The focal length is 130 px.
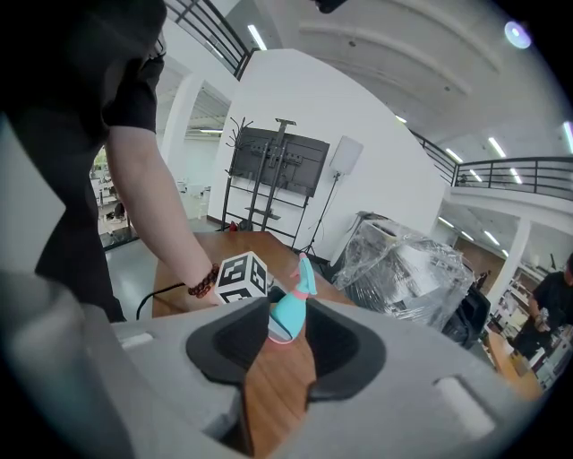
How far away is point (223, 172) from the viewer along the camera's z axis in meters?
1.927

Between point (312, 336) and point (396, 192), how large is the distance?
2.128m

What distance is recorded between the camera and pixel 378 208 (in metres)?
1.612

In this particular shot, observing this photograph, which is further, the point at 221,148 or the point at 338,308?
the point at 221,148

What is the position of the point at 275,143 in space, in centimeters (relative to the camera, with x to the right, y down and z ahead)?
(-15.1, -99.1, 138.4)

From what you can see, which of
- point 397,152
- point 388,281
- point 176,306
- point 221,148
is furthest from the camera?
point 221,148

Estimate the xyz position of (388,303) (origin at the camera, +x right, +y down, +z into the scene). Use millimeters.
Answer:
(410, 300, 444)

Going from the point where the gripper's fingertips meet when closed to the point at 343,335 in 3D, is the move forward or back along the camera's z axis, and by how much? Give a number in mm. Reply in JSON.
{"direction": "back", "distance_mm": 48}

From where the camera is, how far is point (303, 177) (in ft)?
4.898

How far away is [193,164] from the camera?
132.40 inches

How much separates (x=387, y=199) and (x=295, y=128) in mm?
1512

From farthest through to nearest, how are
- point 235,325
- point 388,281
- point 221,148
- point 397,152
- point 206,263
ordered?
1. point 221,148
2. point 397,152
3. point 388,281
4. point 206,263
5. point 235,325

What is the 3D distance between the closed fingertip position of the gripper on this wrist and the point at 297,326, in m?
0.193

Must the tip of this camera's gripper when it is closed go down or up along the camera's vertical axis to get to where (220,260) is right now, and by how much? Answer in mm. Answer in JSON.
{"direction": "down", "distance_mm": 57}

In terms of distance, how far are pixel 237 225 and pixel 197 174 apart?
2955mm

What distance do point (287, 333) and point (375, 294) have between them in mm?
479

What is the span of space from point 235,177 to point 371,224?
1719mm

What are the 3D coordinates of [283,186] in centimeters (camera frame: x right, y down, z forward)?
(-6.1, -52.6, 154.0)

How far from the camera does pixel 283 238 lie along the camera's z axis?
6.201 ft

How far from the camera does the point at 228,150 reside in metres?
1.794

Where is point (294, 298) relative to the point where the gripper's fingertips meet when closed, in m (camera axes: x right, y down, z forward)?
(0.018, 0.079, 0.142)

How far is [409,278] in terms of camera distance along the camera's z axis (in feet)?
1.322

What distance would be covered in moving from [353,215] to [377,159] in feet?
2.680

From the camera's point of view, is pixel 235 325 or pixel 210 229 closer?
pixel 235 325

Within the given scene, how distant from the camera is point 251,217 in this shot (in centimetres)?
162.5

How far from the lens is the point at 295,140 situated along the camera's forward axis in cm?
139.1

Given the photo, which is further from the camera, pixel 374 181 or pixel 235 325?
pixel 374 181
